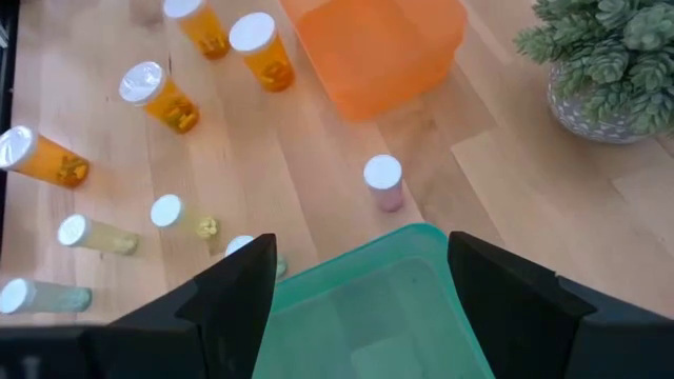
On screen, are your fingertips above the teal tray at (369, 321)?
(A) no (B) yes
B
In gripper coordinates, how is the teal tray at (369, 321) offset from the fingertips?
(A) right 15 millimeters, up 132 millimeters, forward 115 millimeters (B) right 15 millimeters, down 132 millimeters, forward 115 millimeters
B
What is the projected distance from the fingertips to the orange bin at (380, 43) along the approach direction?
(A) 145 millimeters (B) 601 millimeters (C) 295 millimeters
C
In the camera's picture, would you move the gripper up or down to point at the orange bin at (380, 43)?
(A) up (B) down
A
